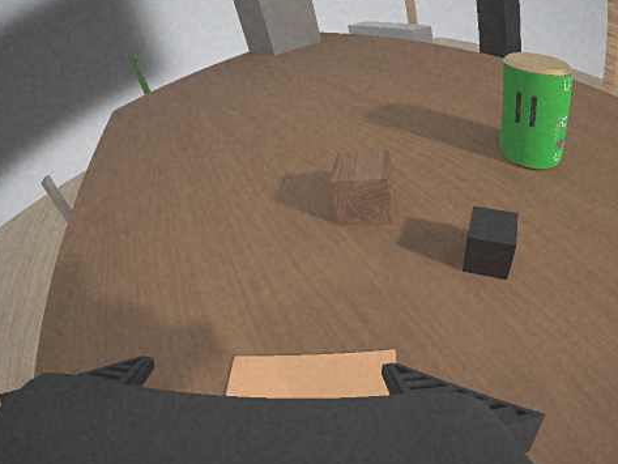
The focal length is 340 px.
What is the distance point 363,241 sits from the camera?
28.1 cm

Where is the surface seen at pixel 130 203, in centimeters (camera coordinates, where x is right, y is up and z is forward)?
(-26.0, 4.3, 44.8)

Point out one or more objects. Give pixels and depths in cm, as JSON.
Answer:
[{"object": "can", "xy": [535, 109], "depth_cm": 25.7}, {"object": "cube", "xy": [490, 242], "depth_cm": 20.3}]

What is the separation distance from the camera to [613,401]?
126 millimetres

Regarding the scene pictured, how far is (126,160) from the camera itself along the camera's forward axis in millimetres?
607

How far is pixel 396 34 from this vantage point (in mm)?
2034

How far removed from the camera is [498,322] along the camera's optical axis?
19.4 centimetres

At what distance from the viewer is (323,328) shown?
22.5 centimetres

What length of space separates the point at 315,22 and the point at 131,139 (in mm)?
752

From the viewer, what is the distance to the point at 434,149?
1.202 ft

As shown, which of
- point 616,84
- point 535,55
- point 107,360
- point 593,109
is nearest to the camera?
point 107,360

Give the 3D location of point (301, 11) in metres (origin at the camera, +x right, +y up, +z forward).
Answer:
(-0.025, 0.757, 0.999)

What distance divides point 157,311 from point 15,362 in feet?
7.45

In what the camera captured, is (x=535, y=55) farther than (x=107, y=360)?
Yes

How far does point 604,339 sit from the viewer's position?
15.7 centimetres

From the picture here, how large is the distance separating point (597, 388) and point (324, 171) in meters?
0.33

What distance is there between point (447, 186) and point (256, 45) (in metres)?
1.14

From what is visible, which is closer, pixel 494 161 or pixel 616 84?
pixel 494 161
